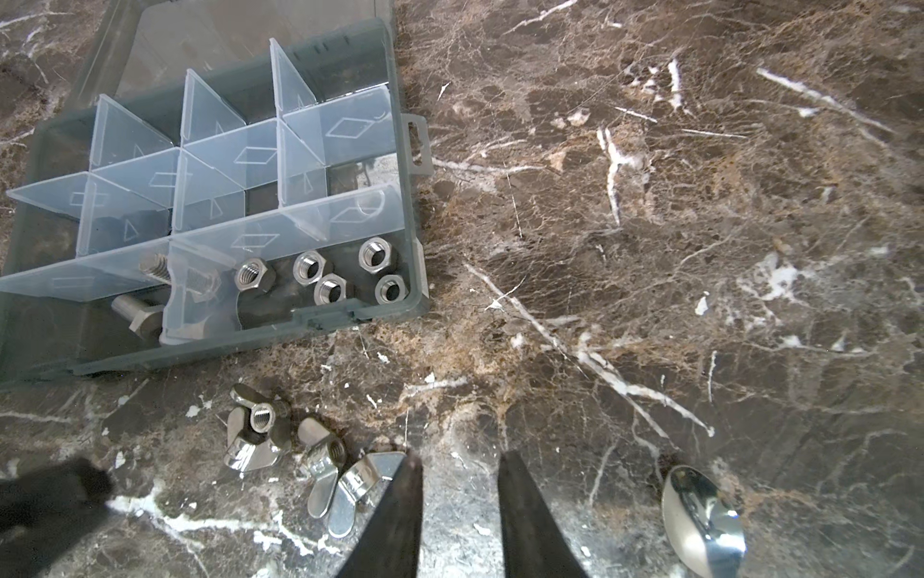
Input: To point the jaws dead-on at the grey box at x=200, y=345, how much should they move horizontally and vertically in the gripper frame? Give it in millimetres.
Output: To center the grey box at x=200, y=345 on the tool axis, the gripper moves 152 mm to the left and 28 mm down.
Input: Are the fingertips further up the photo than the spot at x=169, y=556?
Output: Yes.
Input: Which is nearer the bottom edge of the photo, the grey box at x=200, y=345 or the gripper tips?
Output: The gripper tips are nearer the bottom of the photo than the grey box at x=200, y=345.
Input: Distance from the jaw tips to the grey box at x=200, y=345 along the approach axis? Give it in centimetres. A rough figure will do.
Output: 10 cm more.
